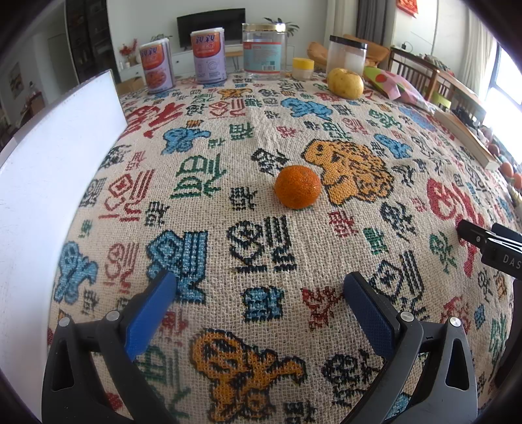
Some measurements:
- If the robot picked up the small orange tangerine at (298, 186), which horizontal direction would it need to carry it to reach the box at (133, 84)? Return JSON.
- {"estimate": "left"}
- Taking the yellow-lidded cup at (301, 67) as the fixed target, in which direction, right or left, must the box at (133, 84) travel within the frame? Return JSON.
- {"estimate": "right"}
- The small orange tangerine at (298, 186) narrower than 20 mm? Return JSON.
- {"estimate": false}
